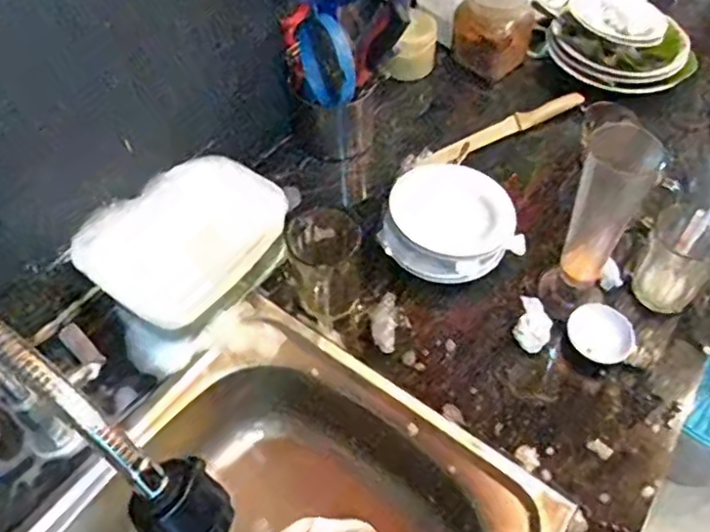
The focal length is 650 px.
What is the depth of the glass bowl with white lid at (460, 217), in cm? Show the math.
Edge pixels: (376, 236), (524, 237)
Actual span ~ 17.7 cm
Apparent span = sqrt((524 - 376)**2 + (237 - 236)**2) = 148 px
Distance = focal length * actual span / apparent span = 650 * 17.7 / 148 = 77.7 cm
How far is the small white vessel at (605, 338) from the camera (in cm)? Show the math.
Edge pixels: (566, 334), (635, 334)
Actual span ~ 7.5 cm
Apparent span = 635 - 566 = 69 px
Distance = focal length * actual span / apparent span = 650 * 7.5 / 69 = 70.7 cm
